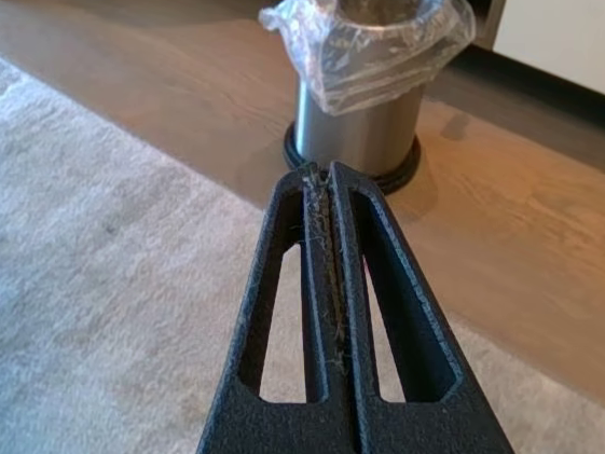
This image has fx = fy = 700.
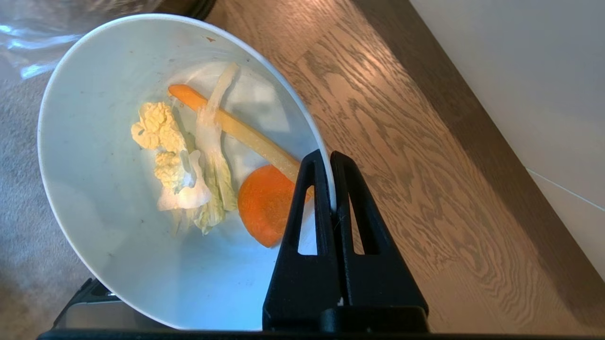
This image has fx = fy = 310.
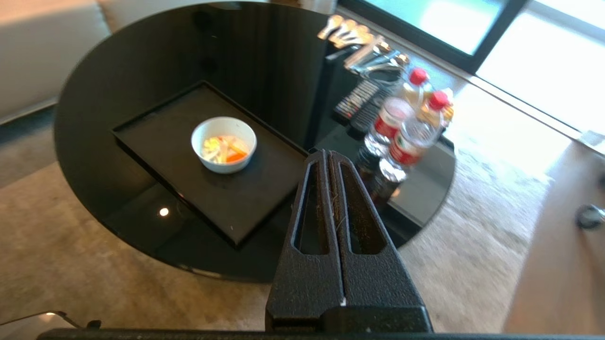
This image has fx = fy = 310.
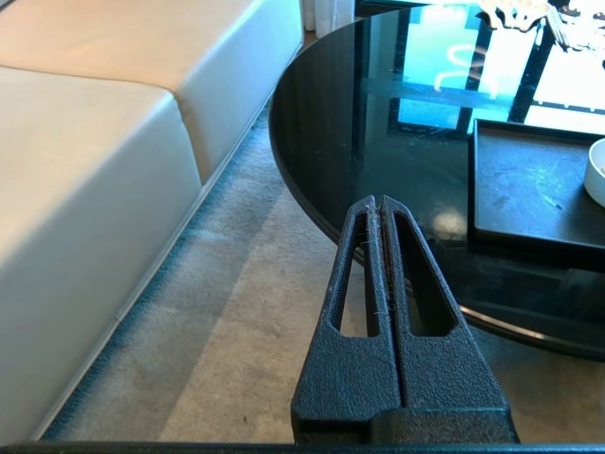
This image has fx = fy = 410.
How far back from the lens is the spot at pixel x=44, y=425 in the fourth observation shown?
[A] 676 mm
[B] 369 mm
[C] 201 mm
[A] 676 mm
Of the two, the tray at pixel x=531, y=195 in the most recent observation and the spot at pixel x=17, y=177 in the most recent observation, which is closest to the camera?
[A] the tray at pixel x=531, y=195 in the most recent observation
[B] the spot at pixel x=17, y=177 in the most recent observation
[A] the tray at pixel x=531, y=195 in the most recent observation
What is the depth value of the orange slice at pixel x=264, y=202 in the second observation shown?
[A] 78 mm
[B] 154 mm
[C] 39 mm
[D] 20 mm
[B] 154 mm
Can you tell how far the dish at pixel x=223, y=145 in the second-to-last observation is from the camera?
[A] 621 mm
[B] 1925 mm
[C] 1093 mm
[A] 621 mm
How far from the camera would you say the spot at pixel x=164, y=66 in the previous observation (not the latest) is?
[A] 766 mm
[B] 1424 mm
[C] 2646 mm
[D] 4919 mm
[A] 766 mm
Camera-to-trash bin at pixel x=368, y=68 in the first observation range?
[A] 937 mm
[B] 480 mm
[A] 937 mm
